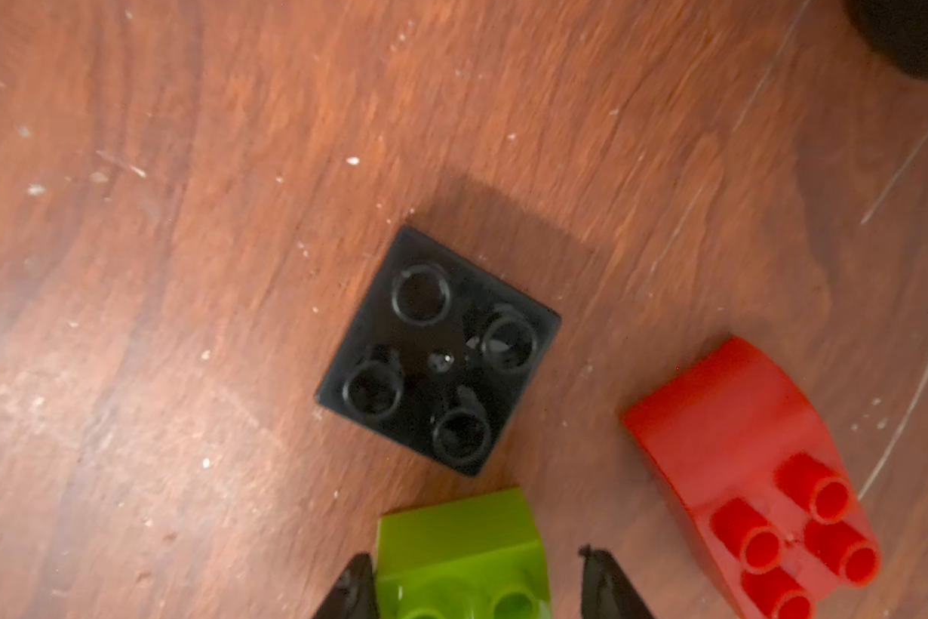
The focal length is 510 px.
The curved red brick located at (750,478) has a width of 3cm.
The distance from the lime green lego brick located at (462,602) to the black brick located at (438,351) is 4cm.
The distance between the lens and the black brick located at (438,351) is 9cm.
